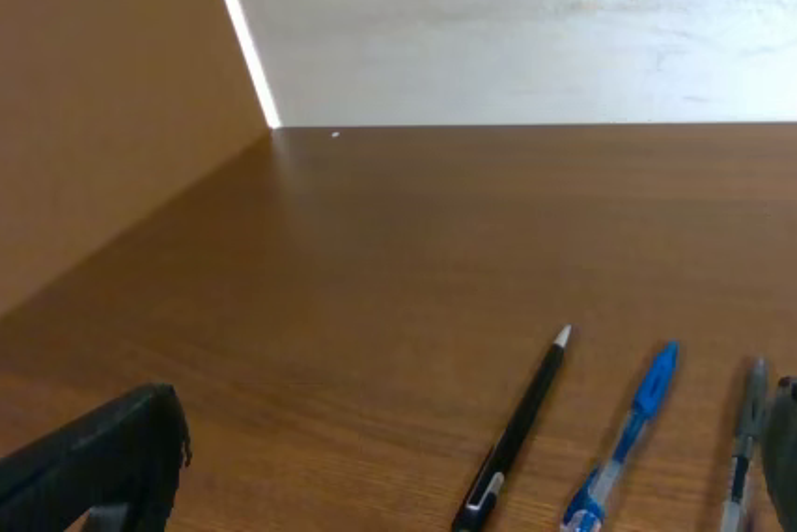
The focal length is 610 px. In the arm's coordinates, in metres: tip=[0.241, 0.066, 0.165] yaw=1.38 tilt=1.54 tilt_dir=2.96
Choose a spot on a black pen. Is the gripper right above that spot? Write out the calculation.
Black pen: at (484, 503)
Spot straight below the gripper: below the image
Error right in the image ≈ -0.023 m
Error up in the image ≈ 0.104 m
Image right, in the arm's axes = (cos(yaw), sin(yaw)) = (cos(1.38), sin(1.38)) = (0.190, 0.982)
Image up, in the arm's axes = (-sin(yaw), cos(yaw)) = (-0.982, 0.190)
Move = error right · image right + error up · image up = -0.023 · (0.190, 0.982) + 0.104 · (-0.982, 0.190) = (-0.106, -0.003) m
New position = tip + move = (0.241, 0.066) + (-0.106, -0.003) = (0.135, 0.063) m
Length of the move = √((-0.106)² + (-0.003)²) = 0.106 m
Lined up (within 0.02 m)? 0.106 ≥ 0.02, so no
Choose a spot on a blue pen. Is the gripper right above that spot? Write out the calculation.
Blue pen: at (596, 495)
Spot straight below the gripper: below the image
Error right in the image ≈ 0.026 m
Error up in the image ≈ 0.103 m
Image right, in the arm's axes = (cos(yaw), sin(yaw)) = (cos(1.38), sin(1.38)) = (0.190, 0.982)
Image up, in the arm's axes = (-sin(yaw), cos(yaw)) = (-0.982, 0.190)
Move = error right · image right + error up · image up = 0.026 · (0.190, 0.982) + 0.103 · (-0.982, 0.190) = (-0.096, 0.045) m
New position = tip + move = (0.241, 0.066) + (-0.096, 0.045) = (0.145, 0.111) m
Length of the move = √((-0.096)² + 0.045²) = 0.106 m
Lined up (within 0.02 m)? 0.106 ≥ 0.02, so no
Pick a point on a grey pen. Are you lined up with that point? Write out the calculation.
Grey pen: at (758, 379)
Spot straight below the gripper: below the image
Error right in the image ≈ 0.116 m
Error up in the image ≈ 0.156 m
Image right, in the arm's axes = (cos(yaw), sin(yaw)) = (cos(1.38), sin(1.38)) = (0.190, 0.982)
Image up, in the arm's axes = (-sin(yaw), cos(yaw)) = (-0.982, 0.190)
Move = error right · image right + error up · image up = 0.116 · (0.190, 0.982) + 0.156 · (-0.982, 0.190) = (-0.131, 0.144) m
New position = tip + move = (0.241, 0.066) + (-0.131, 0.144) = (0.110, 0.210) m
Length of the move = √((-0.131)² + 0.144²) = 0.195 m
Lined up (within 0.02 m)? 0.195 ≥ 0.02, so no
